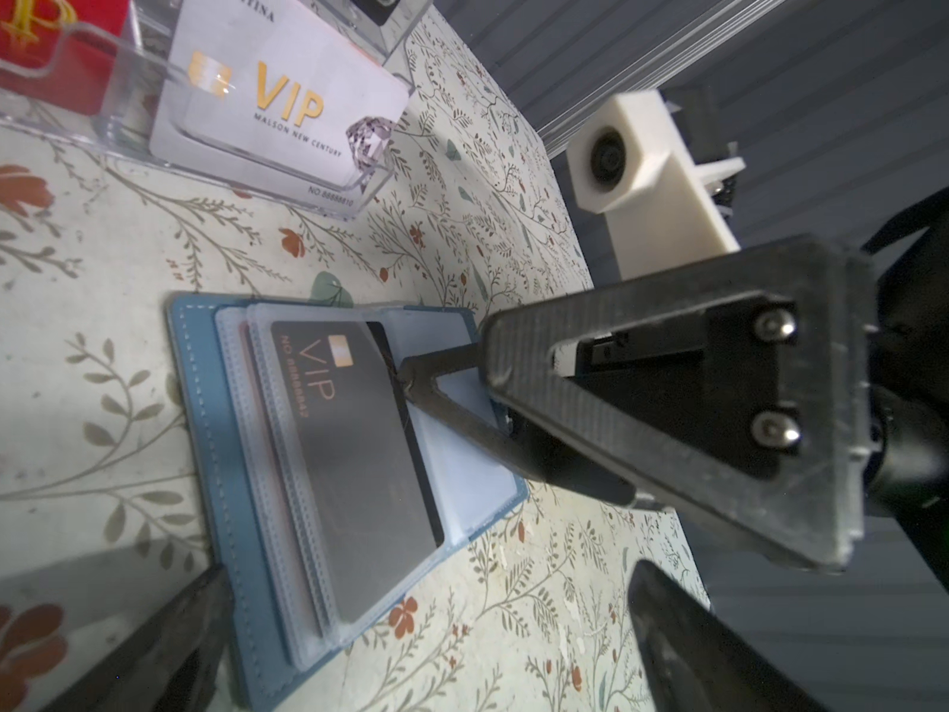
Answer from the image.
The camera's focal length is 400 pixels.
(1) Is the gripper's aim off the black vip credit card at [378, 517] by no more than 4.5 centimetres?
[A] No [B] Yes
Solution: B
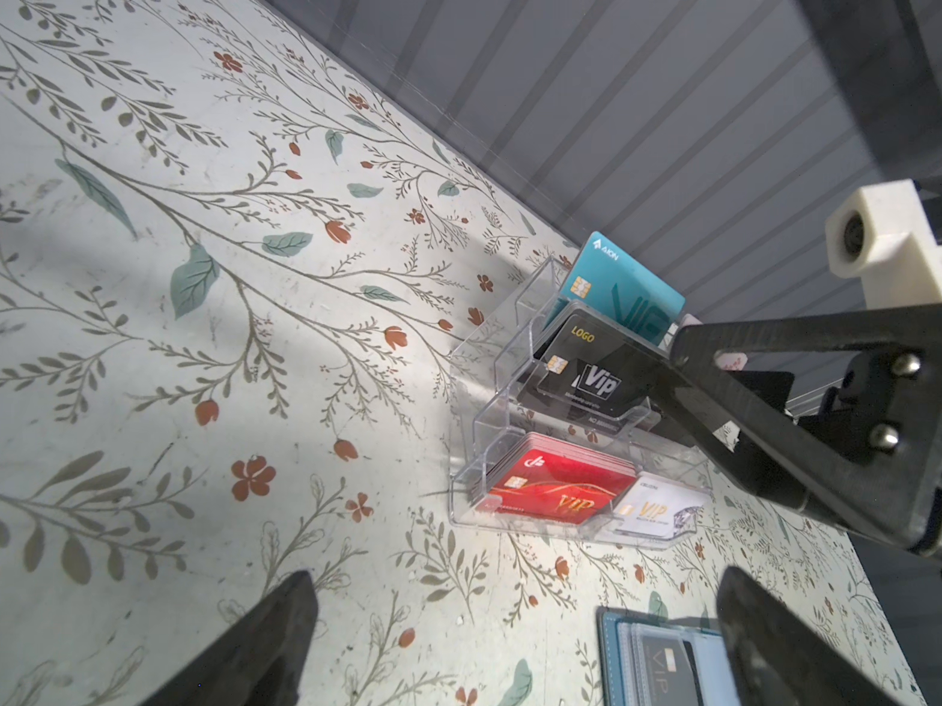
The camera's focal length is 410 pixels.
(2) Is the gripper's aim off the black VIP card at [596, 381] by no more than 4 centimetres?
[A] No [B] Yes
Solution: A
